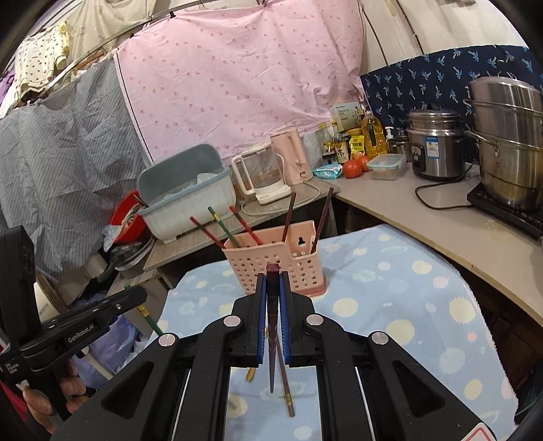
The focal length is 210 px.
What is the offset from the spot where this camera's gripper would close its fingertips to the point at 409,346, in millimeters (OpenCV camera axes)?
(213, 150, 113)

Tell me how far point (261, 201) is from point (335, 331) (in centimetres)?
76.1

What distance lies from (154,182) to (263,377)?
35.87 inches

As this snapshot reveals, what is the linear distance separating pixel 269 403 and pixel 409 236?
1.643ft

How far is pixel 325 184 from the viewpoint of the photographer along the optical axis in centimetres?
82.0

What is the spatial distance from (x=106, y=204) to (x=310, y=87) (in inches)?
50.33

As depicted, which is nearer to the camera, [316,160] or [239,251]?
[239,251]

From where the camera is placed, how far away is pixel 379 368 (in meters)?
0.047

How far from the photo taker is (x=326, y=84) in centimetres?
97.0

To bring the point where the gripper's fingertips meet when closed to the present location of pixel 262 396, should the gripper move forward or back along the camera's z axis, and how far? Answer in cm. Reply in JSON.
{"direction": "forward", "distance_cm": 12.3}

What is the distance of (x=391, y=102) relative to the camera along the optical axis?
88.5cm

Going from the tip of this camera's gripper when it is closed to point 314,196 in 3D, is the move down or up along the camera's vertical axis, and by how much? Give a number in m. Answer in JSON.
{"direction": "up", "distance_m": 0.153}

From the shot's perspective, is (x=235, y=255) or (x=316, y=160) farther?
(x=316, y=160)

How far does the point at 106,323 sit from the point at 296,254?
38.1cm

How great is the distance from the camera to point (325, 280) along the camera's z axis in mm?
445

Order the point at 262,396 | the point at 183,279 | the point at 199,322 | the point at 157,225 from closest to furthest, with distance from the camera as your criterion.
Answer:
1. the point at 262,396
2. the point at 199,322
3. the point at 183,279
4. the point at 157,225

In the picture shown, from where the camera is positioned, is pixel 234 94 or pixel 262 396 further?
pixel 234 94

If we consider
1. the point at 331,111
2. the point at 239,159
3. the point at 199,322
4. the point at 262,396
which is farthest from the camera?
the point at 331,111

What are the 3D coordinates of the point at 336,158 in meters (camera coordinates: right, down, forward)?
(0.334, -0.371, 1.045)

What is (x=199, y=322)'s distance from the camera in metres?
0.443

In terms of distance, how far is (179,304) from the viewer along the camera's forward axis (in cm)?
52.0

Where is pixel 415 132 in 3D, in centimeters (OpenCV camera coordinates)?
(50.8, -34.3, 56.6)

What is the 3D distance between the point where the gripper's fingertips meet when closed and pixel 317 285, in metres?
0.310

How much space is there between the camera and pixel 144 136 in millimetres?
809

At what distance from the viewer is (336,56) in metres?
0.848

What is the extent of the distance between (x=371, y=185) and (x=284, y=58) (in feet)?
2.693

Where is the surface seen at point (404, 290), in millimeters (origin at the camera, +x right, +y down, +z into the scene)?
(256, 122, 342)
